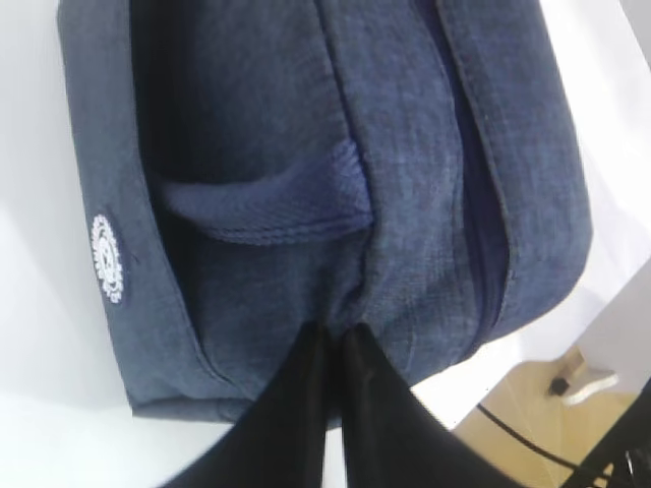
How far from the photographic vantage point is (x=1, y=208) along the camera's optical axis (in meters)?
0.167

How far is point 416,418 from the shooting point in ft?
0.256

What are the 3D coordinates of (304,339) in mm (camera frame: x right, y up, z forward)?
(-5, -23, 105)

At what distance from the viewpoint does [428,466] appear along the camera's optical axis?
0.065 meters

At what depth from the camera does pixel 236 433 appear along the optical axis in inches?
2.91

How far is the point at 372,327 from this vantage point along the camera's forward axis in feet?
0.363

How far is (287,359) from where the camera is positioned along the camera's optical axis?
0.320ft

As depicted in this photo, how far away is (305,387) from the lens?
0.087 metres

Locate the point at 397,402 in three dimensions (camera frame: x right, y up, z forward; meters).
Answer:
(0.011, -0.028, 0.083)

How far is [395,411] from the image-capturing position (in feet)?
0.262

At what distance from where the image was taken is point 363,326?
0.111m

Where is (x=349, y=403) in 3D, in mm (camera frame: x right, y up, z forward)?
(4, -31, 90)
